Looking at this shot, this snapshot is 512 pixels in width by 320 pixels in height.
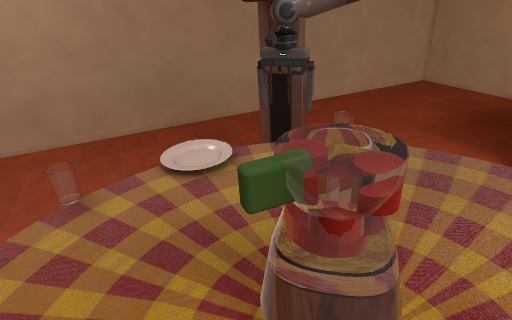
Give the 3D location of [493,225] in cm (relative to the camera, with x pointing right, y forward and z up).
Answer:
(51.9, 69.5, -14.3)

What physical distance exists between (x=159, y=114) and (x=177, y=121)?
0.22 metres

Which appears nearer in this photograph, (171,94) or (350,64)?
(171,94)

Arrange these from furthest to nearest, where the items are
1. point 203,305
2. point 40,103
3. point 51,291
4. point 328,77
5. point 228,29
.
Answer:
1. point 328,77
2. point 228,29
3. point 40,103
4. point 51,291
5. point 203,305

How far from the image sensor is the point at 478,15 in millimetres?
4056

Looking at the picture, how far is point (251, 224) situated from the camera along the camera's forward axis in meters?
0.74

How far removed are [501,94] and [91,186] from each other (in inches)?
187.37

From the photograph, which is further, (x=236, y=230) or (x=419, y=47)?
(x=419, y=47)

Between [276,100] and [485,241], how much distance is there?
1.14 metres

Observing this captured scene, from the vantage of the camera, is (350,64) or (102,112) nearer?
(102,112)

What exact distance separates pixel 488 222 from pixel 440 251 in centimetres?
16.9

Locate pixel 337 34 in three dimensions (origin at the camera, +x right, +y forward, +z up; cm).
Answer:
(104.5, 408.3, 160.9)

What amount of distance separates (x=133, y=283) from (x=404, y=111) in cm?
378.1

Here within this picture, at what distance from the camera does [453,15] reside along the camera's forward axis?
4347 mm

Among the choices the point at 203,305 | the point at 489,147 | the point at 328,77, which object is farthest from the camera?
the point at 328,77

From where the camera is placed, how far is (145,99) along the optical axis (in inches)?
136.11

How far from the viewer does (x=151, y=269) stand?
0.63 meters

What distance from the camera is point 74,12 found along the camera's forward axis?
2912mm

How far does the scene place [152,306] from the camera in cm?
55.4

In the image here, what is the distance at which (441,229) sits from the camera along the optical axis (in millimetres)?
693

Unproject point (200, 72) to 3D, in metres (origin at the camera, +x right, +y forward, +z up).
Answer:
(-0.624, 3.579, 0.984)

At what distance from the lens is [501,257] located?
0.61 meters

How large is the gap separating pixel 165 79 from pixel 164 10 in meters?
0.68
